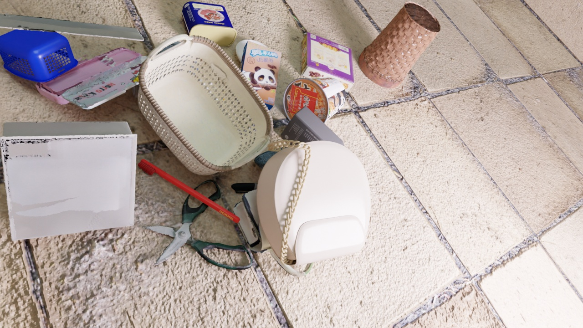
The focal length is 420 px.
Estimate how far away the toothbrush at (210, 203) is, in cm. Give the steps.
Edges: (139, 162), (237, 222)
Real span parallel to the image plane ≈ 20.9 cm
Apparent span = √((237 − 139)² + (222 − 162)²) = 115 px
Distance from the camera = focal length × real span ÷ apparent span = 420 × 20.9 ÷ 115 = 76.3 cm
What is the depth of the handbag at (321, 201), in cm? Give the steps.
Edges: (312, 141), (312, 263)
Real span parallel to the image plane ≈ 21.4 cm
Apparent span = 263 − 141 = 122 px
Distance from the camera = focal length × real span ÷ apparent span = 420 × 21.4 ÷ 122 = 73.7 cm
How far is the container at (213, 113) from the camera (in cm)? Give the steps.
Edges: (154, 48), (247, 163)
Real span parallel to the image plane ≈ 27.2 cm
Apparent span = √((247 − 154)² + (163 − 48)²) = 148 px
Distance from the camera = focal length × real span ÷ apparent span = 420 × 27.2 ÷ 148 = 77.2 cm
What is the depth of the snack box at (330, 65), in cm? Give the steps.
Edges: (301, 52), (353, 70)
Real span parallel to the image plane ≈ 15.0 cm
Apparent span = √((353 − 301)² + (70 − 52)²) = 55 px
Distance from the camera = focal length × real span ÷ apparent span = 420 × 15.0 ÷ 55 = 114.5 cm
